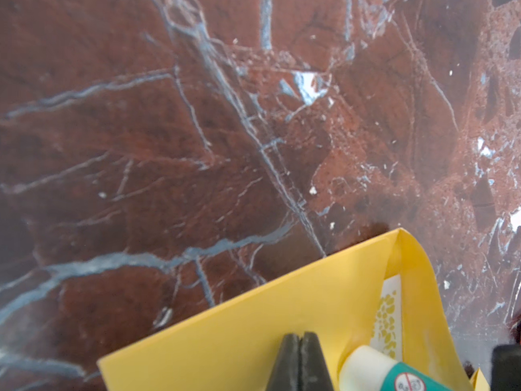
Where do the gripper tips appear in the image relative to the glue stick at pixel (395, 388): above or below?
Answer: above
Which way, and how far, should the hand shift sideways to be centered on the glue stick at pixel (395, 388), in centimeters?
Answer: 3.1 cm right
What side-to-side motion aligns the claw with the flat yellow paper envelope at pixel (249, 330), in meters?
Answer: 0.016 m left
